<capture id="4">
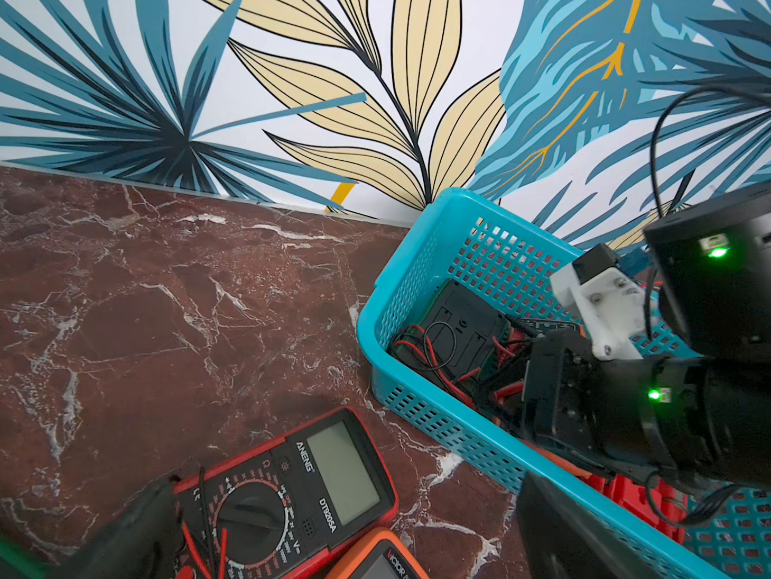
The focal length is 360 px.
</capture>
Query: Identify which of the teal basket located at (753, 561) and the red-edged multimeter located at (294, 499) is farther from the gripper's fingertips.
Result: the teal basket
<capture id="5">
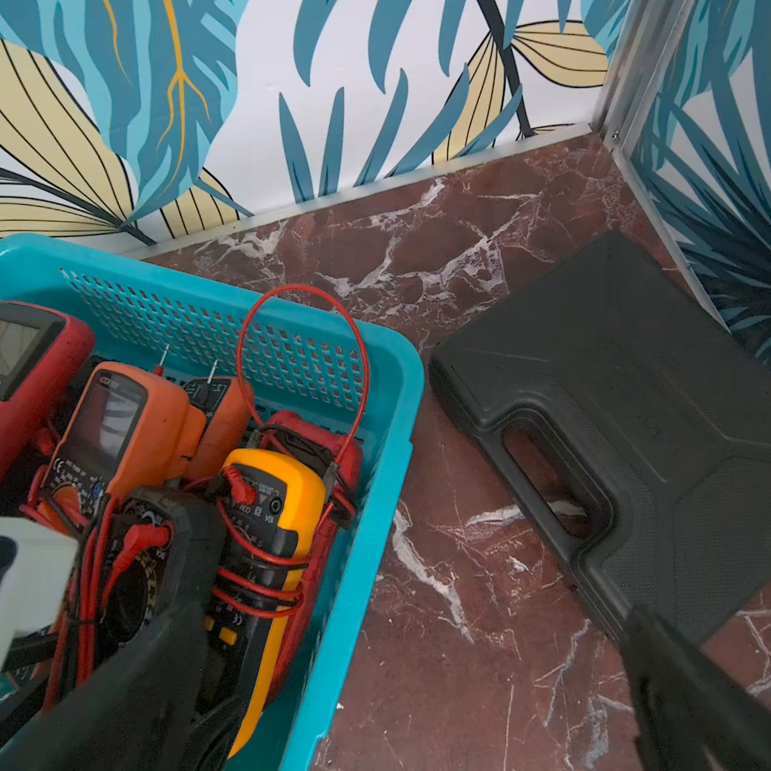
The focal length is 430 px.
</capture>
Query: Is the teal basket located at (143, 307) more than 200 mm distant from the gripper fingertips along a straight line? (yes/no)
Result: yes
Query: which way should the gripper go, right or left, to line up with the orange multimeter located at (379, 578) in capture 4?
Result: right
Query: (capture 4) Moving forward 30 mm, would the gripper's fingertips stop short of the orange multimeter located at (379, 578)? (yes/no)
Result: yes
